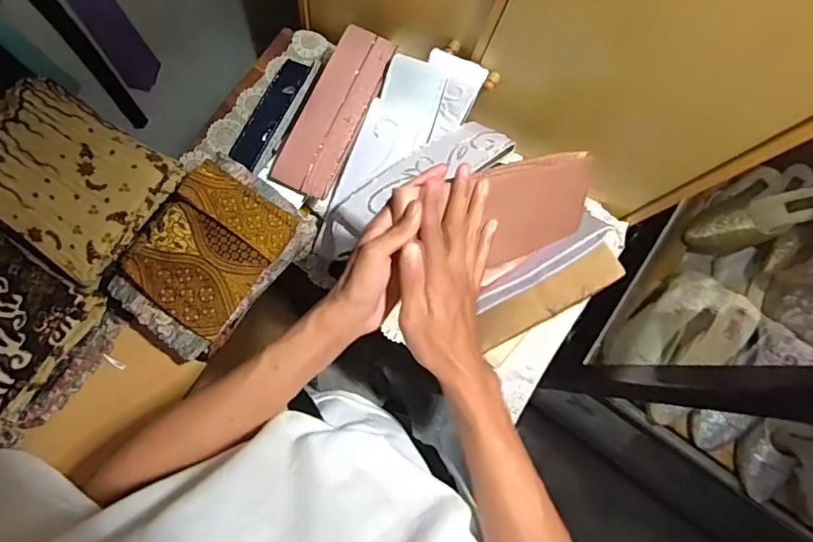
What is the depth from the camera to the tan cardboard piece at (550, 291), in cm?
83.9
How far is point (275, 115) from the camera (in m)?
0.931
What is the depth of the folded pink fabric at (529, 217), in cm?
55.7
